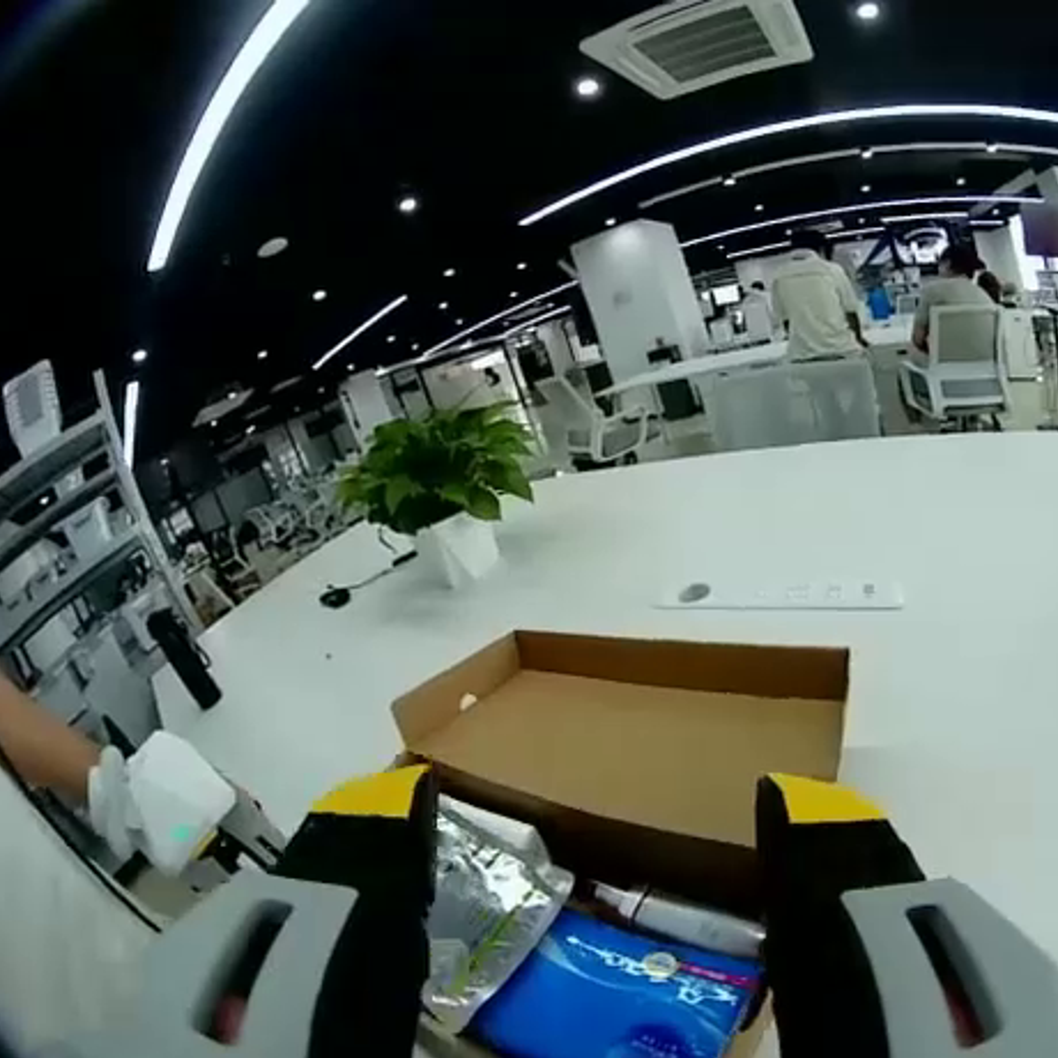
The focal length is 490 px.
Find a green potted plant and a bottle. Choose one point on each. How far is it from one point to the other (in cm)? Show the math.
Green potted plant: pixel (433, 477), depth ≈ 75.8 cm
Bottle: pixel (647, 909), depth ≈ 22.7 cm
Gap in the image plane ≈ 43.7 cm
Depth gap = 75.8 - 22.7 = 53.1 cm
Distance = √(gap in the image plane² + depth gap²) = √(43.7² + 53.1²) = 68.8 cm
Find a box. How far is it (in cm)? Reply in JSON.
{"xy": [631, 748], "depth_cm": 30.1}
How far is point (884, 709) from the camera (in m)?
0.322
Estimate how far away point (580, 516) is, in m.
0.991
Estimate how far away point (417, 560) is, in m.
1.110
